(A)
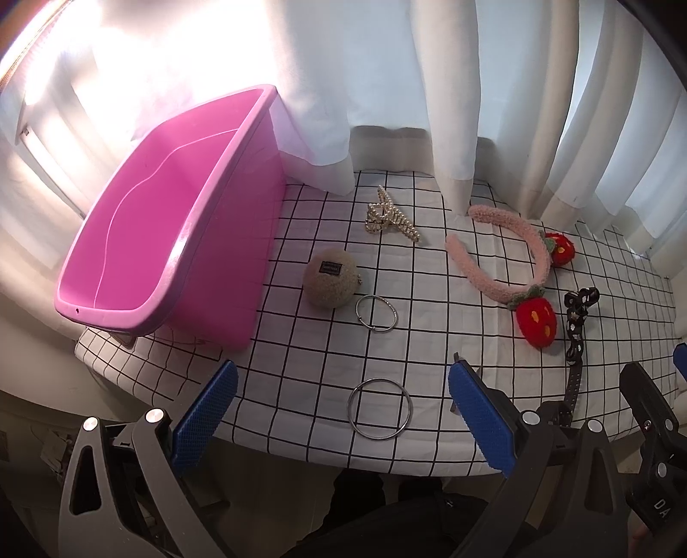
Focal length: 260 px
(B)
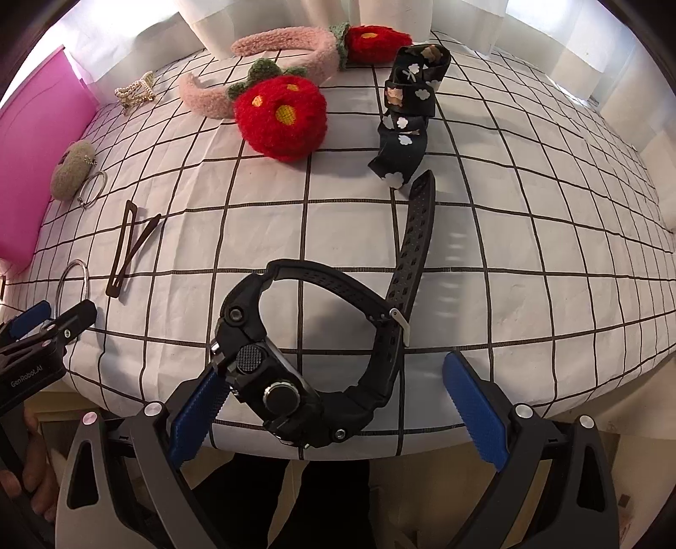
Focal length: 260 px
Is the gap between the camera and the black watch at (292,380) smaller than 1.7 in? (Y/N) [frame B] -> N.
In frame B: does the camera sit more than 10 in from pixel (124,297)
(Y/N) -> N.
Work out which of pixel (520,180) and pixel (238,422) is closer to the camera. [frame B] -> Pixel (238,422), by the look of it.
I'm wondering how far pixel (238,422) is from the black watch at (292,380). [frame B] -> Just about 2.7 in.
